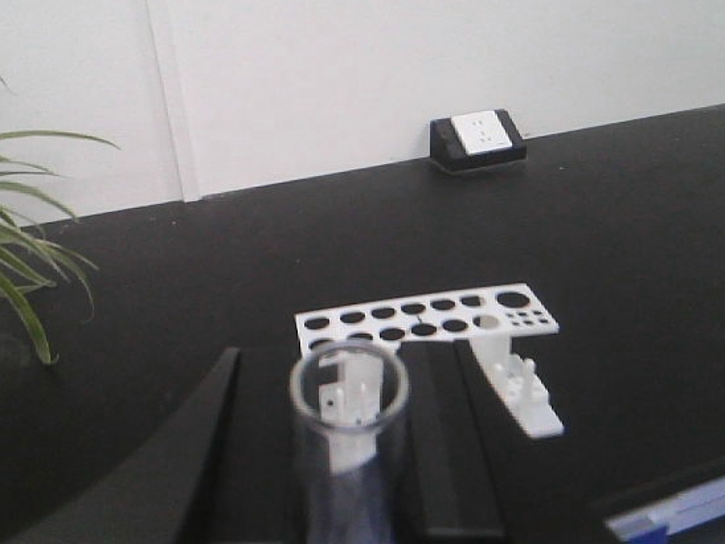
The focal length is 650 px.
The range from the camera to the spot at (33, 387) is 66.4 cm.
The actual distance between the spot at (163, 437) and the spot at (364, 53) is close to 102.8 cm.
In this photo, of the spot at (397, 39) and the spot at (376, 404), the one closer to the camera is the spot at (376, 404).
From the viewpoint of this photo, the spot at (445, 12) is 105.9 cm away.
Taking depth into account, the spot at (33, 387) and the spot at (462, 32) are 83.6 cm apart.
